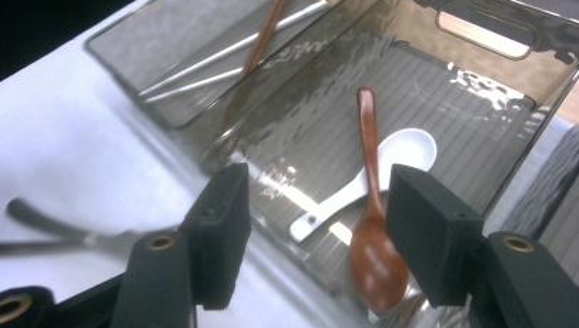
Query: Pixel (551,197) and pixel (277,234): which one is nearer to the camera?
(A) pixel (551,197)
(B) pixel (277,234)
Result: A
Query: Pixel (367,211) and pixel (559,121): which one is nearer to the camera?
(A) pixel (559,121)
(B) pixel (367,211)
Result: B
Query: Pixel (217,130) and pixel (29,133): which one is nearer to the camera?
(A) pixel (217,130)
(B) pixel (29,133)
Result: A
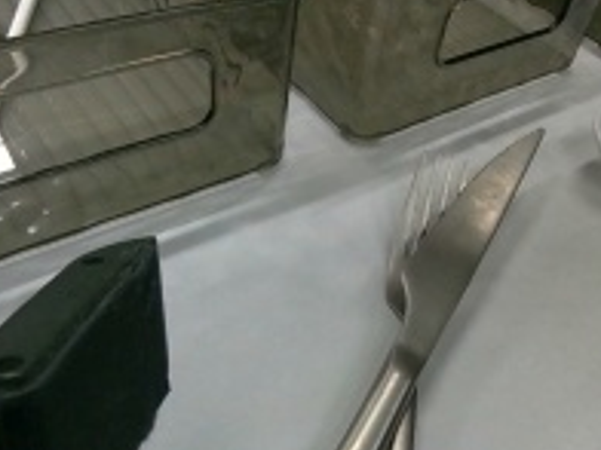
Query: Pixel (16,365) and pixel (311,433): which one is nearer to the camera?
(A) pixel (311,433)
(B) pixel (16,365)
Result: B
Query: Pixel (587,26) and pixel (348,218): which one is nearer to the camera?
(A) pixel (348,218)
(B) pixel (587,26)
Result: A
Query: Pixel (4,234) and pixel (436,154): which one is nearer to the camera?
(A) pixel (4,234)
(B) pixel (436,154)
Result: A
